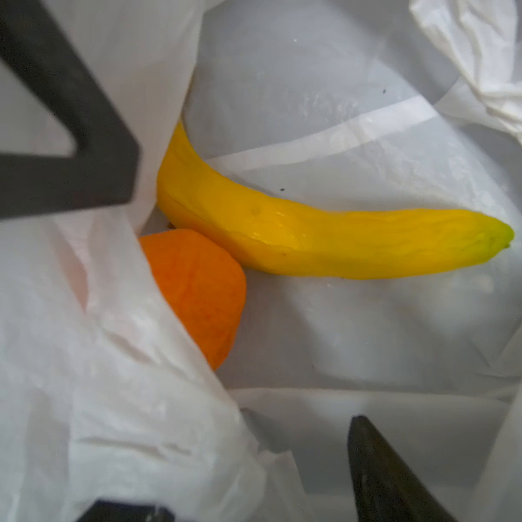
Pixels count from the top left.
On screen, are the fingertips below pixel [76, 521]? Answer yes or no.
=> no
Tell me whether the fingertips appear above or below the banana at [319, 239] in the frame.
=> below
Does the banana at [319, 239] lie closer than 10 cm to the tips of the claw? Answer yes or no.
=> yes
